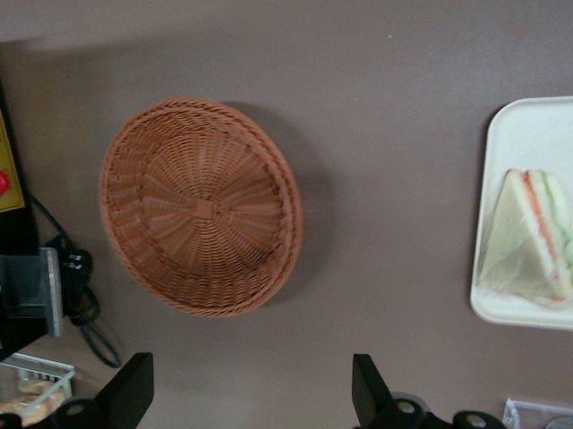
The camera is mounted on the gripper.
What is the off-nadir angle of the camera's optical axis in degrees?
20°
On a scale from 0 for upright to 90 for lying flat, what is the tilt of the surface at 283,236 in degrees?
33°
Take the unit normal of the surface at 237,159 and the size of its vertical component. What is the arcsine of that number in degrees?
90°
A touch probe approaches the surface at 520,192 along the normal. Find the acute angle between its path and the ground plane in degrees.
90°
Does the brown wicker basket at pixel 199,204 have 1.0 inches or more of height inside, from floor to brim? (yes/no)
yes
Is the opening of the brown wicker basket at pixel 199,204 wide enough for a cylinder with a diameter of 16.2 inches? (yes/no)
no
